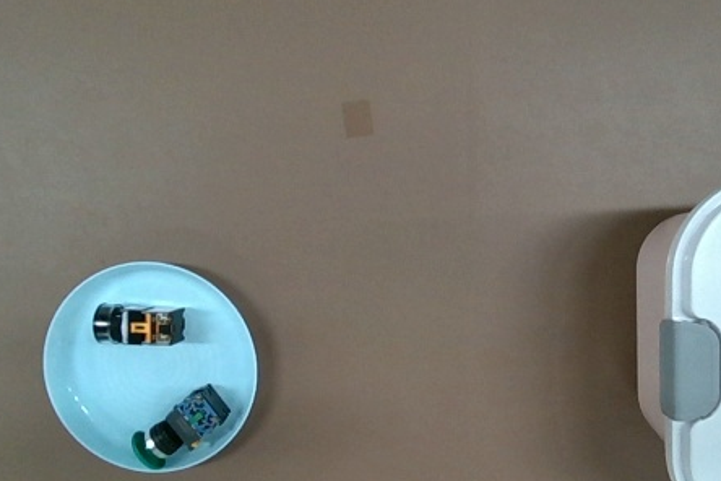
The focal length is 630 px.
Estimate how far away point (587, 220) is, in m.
0.540
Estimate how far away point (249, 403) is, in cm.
54.1
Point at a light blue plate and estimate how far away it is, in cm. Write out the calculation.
Pixel: (109, 390)
Endpoints: (44, 367), (255, 367)
Size in the image = 255 - 44 = 211 px
Real size ≈ 18.3 cm
Distance from the camera = focal length · real size / size in the image = 630 · 18.3 / 211 = 54.6 cm
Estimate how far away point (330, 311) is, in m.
0.552
